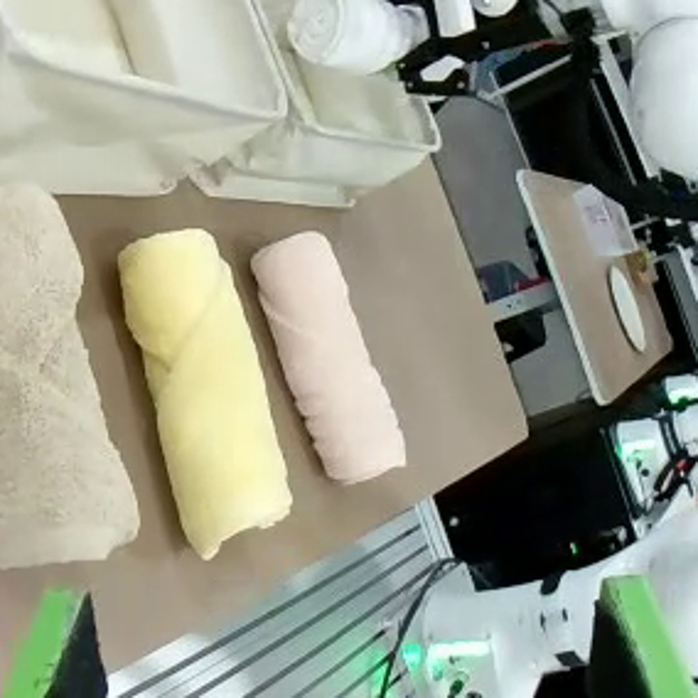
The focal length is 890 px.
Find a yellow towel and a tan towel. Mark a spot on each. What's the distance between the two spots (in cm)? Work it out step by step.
Yellow towel: pixel (180, 301), depth ≈ 58.5 cm
Tan towel: pixel (45, 480), depth ≈ 42.2 cm
Difference across the image ≈ 10.6 cm
Depth difference = 58.5 - 42.2 = 16.3 cm
Straight-line distance = sqrt(difference across the image^2 + depth difference^2) = sqrt(10.6^2 + 16.3^2) = 19.4 cm
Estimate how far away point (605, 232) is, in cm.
250.2
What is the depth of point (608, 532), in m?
1.910
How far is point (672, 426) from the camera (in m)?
2.075
